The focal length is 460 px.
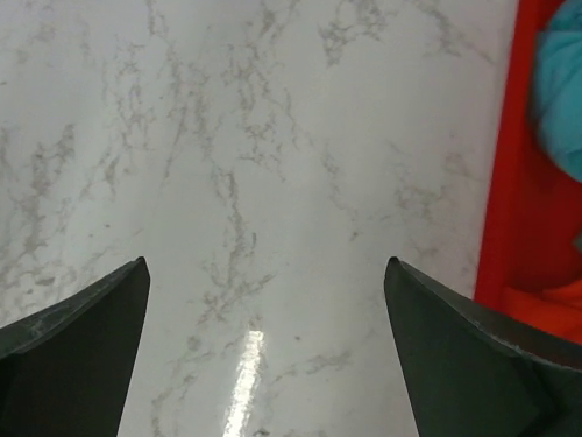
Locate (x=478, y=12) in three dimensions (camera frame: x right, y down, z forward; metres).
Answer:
(0.169, -0.185, 0.411)

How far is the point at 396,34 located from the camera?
1.409ft

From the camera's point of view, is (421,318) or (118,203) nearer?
(421,318)

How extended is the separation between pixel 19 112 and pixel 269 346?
44.3cm

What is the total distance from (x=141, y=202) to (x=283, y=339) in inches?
8.12

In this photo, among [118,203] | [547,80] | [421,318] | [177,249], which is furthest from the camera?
[118,203]

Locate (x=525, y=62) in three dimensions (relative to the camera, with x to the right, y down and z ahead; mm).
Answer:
(157, -104, 307)

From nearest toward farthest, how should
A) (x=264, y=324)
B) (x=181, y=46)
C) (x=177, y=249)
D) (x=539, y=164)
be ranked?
(x=539, y=164), (x=264, y=324), (x=177, y=249), (x=181, y=46)

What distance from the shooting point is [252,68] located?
46.8cm

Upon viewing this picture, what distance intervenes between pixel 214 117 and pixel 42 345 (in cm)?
40.7

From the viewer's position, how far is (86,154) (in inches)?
19.87

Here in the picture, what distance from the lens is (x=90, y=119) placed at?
0.517 m

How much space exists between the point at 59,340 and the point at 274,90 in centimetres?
39.7

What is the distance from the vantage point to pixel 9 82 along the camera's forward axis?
57.9 centimetres

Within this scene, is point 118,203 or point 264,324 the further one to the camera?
point 118,203

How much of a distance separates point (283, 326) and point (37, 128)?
0.396m

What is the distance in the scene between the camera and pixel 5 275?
19.45 inches

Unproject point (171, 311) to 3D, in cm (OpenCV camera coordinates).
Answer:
(-11.2, 8.7, 42.3)

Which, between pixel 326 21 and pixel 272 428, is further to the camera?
pixel 326 21

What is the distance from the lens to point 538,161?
0.353 m

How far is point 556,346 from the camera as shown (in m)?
0.083

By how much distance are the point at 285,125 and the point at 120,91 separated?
215 millimetres

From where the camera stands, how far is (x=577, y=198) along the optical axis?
1.127 feet
